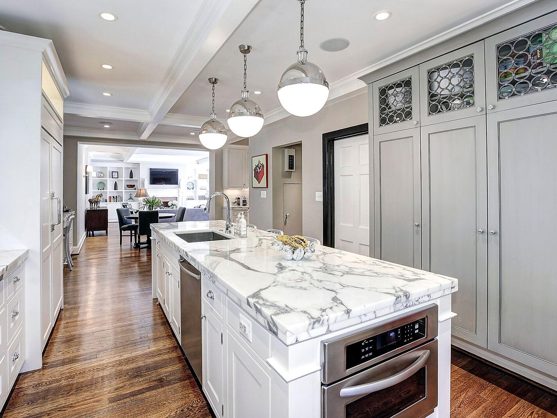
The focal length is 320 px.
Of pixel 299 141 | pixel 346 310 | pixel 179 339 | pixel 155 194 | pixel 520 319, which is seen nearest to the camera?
pixel 346 310

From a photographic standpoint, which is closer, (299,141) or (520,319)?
(520,319)

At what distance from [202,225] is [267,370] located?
266 cm

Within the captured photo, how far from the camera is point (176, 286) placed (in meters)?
2.46

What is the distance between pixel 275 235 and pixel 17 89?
211cm

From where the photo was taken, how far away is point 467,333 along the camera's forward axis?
2.34m

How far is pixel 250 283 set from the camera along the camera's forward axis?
4.46 ft

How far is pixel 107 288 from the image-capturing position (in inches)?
166

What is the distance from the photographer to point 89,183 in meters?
10.3

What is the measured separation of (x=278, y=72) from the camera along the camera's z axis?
3338mm

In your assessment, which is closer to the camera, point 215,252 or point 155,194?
point 215,252

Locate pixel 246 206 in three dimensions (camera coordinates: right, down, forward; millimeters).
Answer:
(-766, -62, 7570)

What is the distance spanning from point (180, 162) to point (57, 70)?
11035 mm

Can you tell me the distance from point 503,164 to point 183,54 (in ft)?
8.43

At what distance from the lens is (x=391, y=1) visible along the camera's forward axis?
2.07 metres

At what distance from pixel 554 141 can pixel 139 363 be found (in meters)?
3.11

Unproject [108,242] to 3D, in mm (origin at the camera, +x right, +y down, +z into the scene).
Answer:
(-4358, 856, 8117)

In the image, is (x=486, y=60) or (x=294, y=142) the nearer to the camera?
(x=486, y=60)

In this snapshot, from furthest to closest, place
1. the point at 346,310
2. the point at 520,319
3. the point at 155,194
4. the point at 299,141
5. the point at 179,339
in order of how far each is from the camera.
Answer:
the point at 155,194 > the point at 299,141 > the point at 179,339 > the point at 520,319 > the point at 346,310

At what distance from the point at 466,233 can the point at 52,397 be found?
2.96m

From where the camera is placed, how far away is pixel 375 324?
1.16 metres

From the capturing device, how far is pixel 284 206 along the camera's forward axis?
5496 millimetres

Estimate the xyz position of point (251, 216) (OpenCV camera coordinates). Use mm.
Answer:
(-510, 139, 6078)
